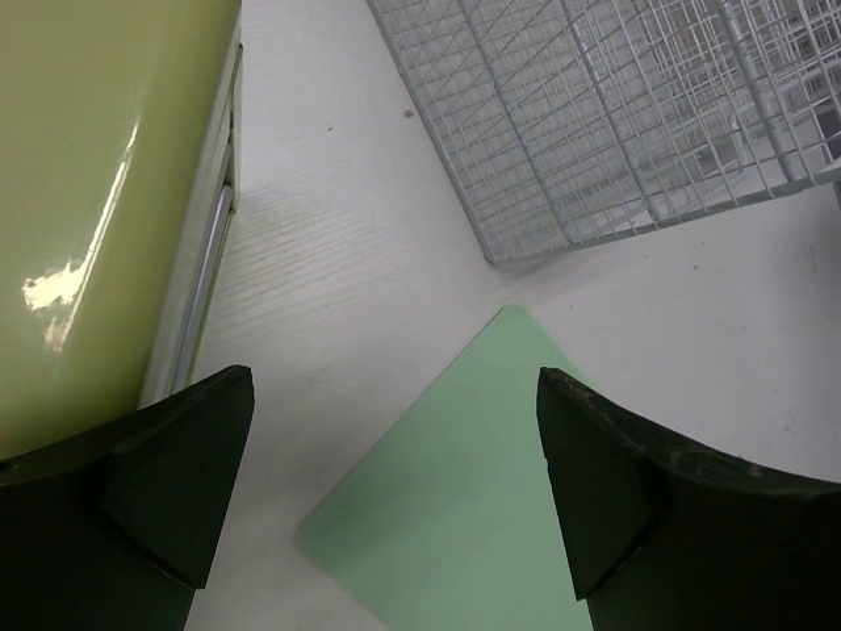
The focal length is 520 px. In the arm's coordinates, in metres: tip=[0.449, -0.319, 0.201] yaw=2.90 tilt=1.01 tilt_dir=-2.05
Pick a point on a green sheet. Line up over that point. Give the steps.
Green sheet: pixel (439, 533)
Where the gripper would land: (302, 369)
Offset right in the image ≈ 0.093 m
Offset up in the image ≈ -0.110 m
Image right, in the arm's axes = (cos(yaw), sin(yaw)) = (cos(2.90), sin(2.90)) = (-0.971, 0.239)
Image up, in the arm's axes = (-sin(yaw), cos(yaw)) = (-0.239, -0.971)
Move = offset right × image right + offset up × image up = 0.093 × (-0.971, 0.239) + (-0.110) × (-0.239, -0.971) = (-0.064, 0.129) m
Goal = tip + move = (0.449, -0.319) + (-0.064, 0.129) = (0.385, -0.190) m
Length of the move = √((-0.064)² + 0.129²) = 0.144 m
Already lined up (within 0.02 m)? 0.144 ≥ 0.02, so no
